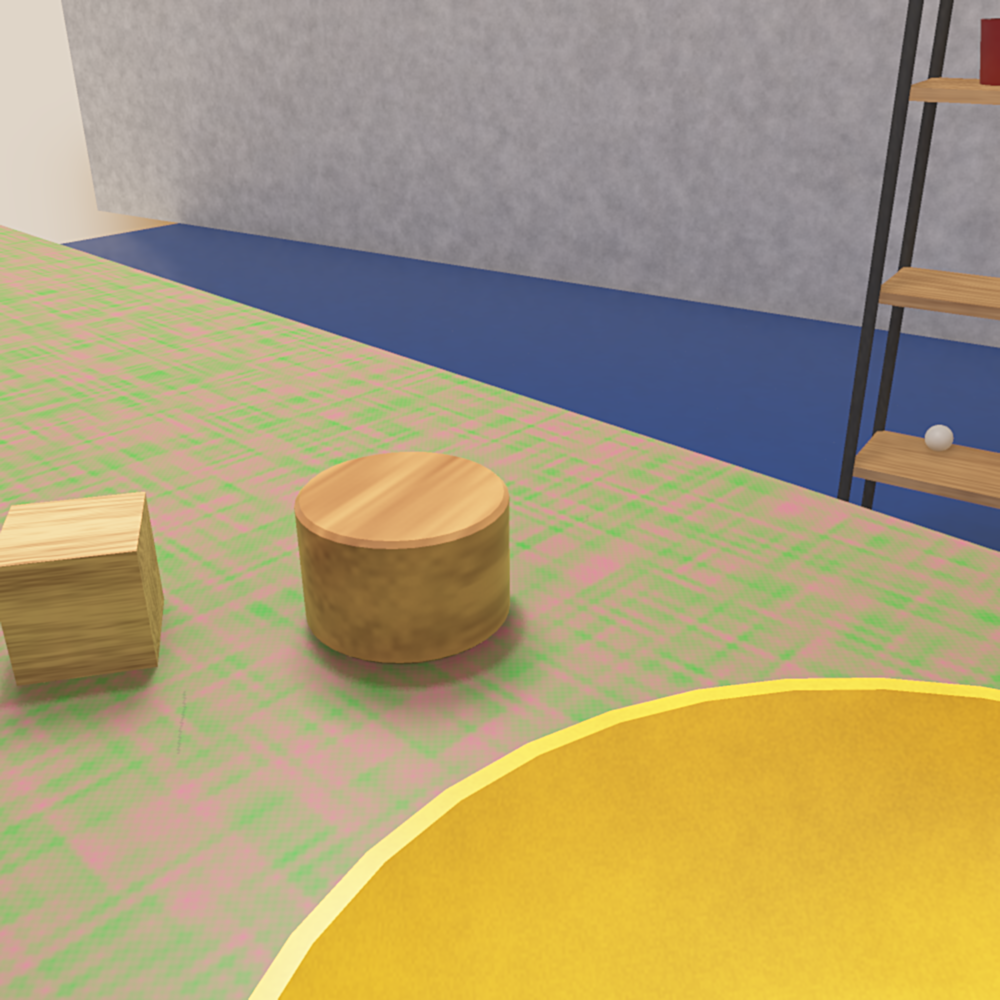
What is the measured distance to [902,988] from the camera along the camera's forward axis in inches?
6.16

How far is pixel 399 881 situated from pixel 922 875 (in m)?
0.082

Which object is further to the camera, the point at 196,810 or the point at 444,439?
the point at 444,439

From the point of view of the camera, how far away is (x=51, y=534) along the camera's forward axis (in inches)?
9.55

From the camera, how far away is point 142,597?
24.0 centimetres

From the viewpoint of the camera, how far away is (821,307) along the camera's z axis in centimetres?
339.6

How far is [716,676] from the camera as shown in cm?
24.3

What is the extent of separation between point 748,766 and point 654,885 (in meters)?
0.024

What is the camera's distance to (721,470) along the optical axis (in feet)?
1.130

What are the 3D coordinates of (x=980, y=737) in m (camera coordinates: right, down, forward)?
(0.075, 0.037, 0.165)

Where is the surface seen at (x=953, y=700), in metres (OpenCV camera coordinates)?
(0.071, 0.031, 0.166)

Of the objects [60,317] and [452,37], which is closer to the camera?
[60,317]

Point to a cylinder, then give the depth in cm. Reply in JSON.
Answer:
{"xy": [404, 556], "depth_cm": 23.5}

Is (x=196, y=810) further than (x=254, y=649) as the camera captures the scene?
No

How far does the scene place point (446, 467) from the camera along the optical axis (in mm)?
269

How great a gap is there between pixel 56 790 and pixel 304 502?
82mm

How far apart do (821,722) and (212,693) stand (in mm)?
137

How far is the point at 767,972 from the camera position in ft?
0.514
